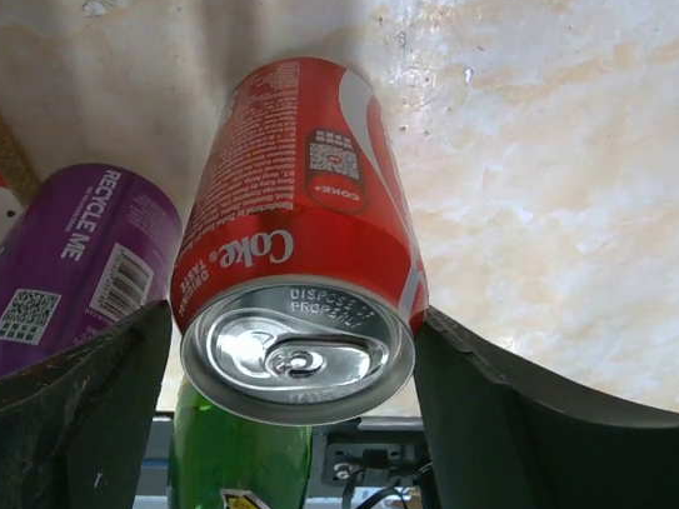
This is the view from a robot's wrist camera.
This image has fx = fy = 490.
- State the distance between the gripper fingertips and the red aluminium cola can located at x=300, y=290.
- 4.8 cm
